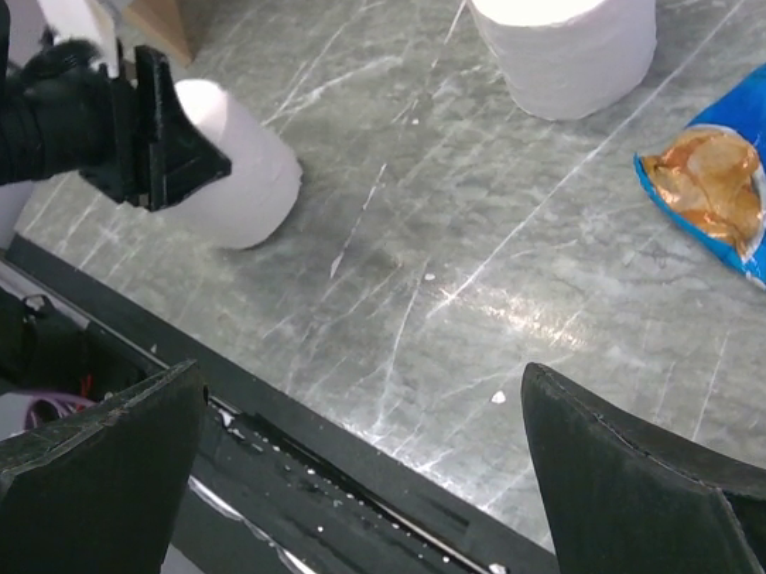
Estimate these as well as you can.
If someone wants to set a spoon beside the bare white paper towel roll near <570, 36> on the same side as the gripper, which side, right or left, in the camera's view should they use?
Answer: Left
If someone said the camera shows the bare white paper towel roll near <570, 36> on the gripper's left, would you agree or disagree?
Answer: Disagree
